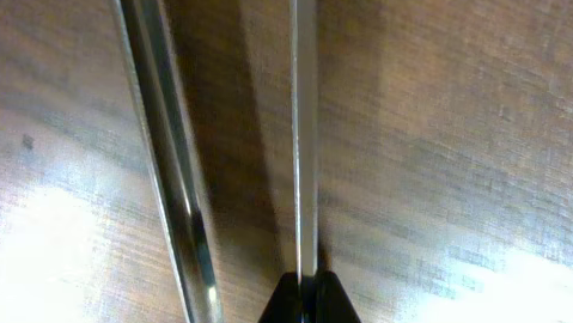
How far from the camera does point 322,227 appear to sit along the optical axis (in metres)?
0.09

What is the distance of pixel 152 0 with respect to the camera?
3.10 inches

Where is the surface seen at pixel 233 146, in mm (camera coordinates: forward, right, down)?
(87, -11, -3)

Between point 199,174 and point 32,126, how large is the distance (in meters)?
0.04

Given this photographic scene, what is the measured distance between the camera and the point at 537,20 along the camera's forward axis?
0.07 metres

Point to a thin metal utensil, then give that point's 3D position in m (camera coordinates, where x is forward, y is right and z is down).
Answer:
[303, 119], at (0.084, 0.004, -0.009)

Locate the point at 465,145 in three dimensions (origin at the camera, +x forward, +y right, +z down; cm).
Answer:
(8.4, 4.0, -0.4)

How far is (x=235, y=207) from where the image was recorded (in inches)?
3.65

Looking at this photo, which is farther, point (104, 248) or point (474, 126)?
point (104, 248)

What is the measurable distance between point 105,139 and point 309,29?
0.05 m

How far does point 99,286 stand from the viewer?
109 mm

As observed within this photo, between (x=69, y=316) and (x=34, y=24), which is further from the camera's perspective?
(x=69, y=316)

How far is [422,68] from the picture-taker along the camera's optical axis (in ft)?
0.26

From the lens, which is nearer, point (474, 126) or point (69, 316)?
point (474, 126)

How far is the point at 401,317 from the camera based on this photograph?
103mm

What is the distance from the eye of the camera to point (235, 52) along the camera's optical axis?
0.08 meters
